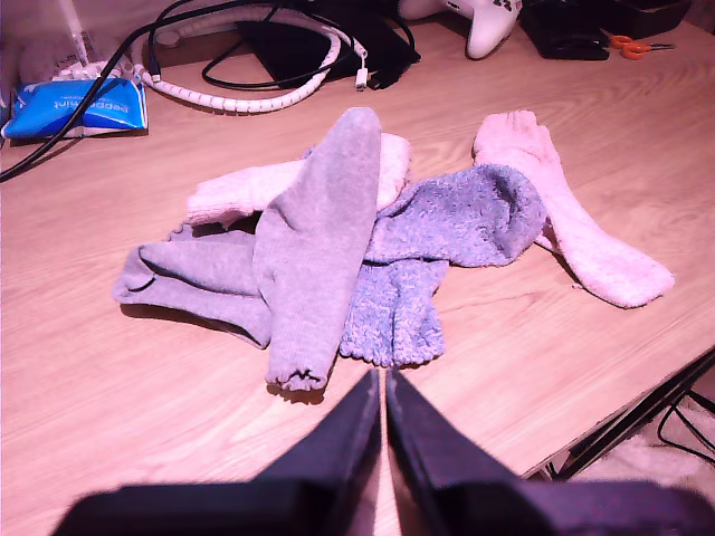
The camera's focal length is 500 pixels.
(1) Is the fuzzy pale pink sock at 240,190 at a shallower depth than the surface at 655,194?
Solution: yes
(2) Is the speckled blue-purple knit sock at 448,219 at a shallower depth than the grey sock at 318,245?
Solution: no
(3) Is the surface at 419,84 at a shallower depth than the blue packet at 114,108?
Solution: no
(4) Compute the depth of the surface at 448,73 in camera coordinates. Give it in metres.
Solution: 0.570 m
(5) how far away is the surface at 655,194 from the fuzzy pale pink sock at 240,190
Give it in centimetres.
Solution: 35.9 cm
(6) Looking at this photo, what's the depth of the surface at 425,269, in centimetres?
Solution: 37.2 cm
